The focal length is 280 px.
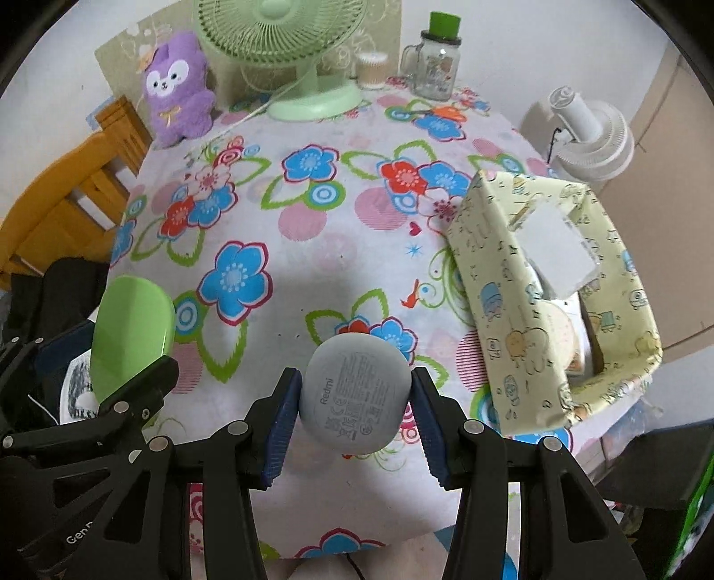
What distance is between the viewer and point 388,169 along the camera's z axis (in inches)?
12.41

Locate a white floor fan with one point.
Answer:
(589, 134)

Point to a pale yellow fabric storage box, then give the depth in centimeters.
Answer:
[558, 304], 21.5 centimeters

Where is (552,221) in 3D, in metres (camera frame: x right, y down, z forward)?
(0.174, -0.074, 0.188)

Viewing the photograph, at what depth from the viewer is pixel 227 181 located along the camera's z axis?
1.045ft

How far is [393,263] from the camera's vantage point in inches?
10.45

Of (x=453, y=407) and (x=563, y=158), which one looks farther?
(x=563, y=158)

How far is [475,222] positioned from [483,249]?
2.4 centimetres

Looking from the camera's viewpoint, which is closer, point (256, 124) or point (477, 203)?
point (477, 203)

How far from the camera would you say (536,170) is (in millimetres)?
329

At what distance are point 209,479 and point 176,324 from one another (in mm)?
248

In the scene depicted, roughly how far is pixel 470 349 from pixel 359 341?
6.36 inches

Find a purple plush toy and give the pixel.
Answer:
[176,89]

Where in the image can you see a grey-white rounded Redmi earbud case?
[355, 395]

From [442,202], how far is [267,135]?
28.6cm

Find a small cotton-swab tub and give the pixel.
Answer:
(371,69)

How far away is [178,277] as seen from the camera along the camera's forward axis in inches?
10.45

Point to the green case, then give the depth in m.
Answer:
(132,333), 0.115 m

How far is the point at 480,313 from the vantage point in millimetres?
217

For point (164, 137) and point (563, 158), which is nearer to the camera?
point (164, 137)

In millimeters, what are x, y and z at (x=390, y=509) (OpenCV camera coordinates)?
(30, 171, 183)

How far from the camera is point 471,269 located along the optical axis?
0.733 ft

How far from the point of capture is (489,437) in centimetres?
6.6
